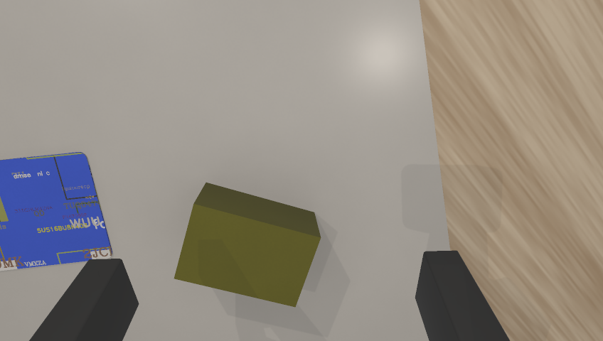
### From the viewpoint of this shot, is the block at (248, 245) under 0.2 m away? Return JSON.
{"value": true}

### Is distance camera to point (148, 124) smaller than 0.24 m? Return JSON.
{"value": true}

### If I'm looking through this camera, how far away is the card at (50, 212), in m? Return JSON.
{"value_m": 0.174}

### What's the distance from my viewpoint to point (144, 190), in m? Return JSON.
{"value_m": 0.174}

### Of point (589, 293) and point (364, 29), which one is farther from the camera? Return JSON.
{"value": "point (589, 293)"}

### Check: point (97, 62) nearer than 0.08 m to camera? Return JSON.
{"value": false}

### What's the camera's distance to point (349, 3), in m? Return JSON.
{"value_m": 0.157}

